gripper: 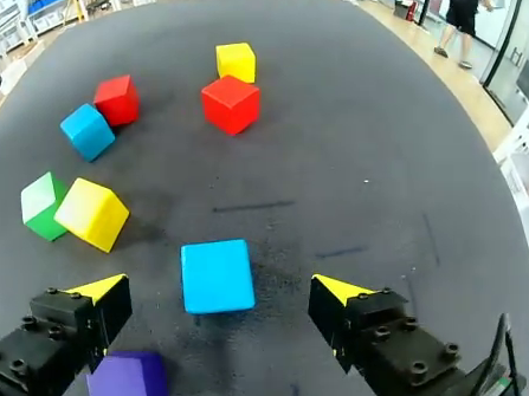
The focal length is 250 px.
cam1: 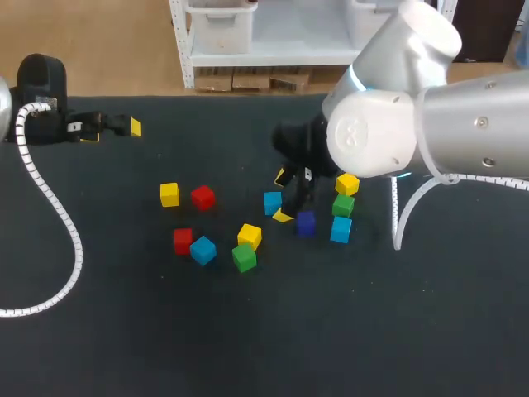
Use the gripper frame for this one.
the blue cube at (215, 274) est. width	3.1 centimeters
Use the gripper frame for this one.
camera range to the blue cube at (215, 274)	10.4 centimeters
